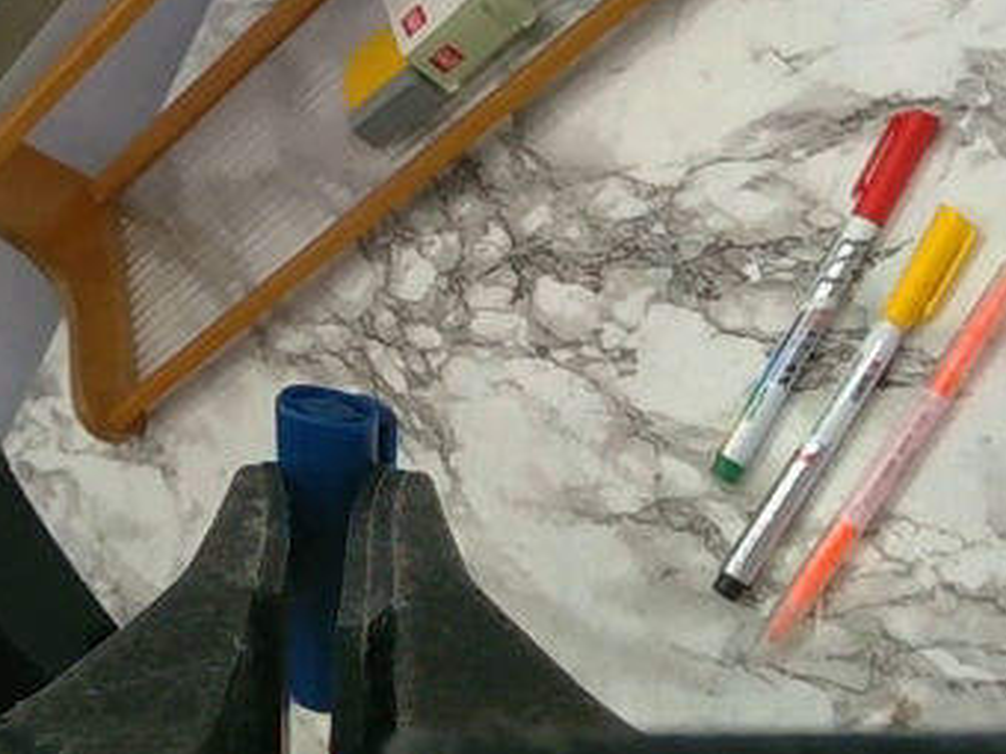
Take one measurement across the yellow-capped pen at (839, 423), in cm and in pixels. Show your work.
True span ≈ 14.2 cm
Endpoints: (734, 599), (963, 219)
Span in the image = √((963 − 734)² + (599 − 219)²) = 444 px
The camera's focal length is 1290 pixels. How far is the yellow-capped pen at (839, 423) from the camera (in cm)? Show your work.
Distance from the camera = focal length × true span ÷ span in the image = 1290 × 14.2 ÷ 444 = 41.3 cm
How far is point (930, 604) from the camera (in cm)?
37.9
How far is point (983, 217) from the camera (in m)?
0.410
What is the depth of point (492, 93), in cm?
56.0
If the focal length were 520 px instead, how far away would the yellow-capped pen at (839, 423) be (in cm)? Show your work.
Distance from the camera = focal length × true span ÷ span in the image = 520 × 14.2 ÷ 444 = 16.6 cm
